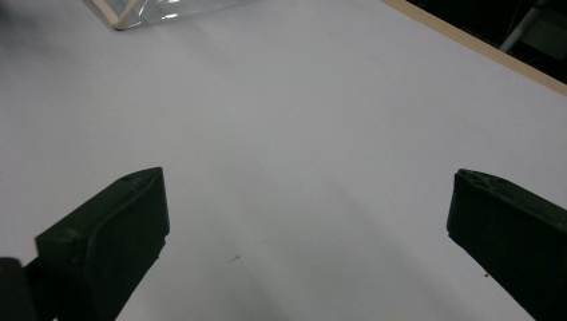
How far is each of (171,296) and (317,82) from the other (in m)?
0.211

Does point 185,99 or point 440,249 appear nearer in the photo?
point 440,249

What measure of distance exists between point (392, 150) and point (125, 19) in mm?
278

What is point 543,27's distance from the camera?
1.191 meters

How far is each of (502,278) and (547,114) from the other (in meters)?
0.308

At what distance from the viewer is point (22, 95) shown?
218 millimetres

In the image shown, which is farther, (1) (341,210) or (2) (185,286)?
(1) (341,210)

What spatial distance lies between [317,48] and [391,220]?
0.202 m

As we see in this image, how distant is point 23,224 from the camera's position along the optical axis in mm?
160

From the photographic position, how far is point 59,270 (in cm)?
5.3

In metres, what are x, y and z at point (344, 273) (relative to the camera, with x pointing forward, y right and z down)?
(0.166, 0.035, 0.065)

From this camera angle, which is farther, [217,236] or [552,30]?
[552,30]

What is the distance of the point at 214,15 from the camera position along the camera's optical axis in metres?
0.328

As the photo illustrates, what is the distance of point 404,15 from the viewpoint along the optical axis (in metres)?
0.393

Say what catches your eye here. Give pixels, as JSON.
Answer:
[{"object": "bag", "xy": [143, 12]}]

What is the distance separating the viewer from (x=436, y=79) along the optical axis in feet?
0.991

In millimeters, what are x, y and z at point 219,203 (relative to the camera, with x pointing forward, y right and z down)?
(183, -40, 28)

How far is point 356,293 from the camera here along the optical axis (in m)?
0.160
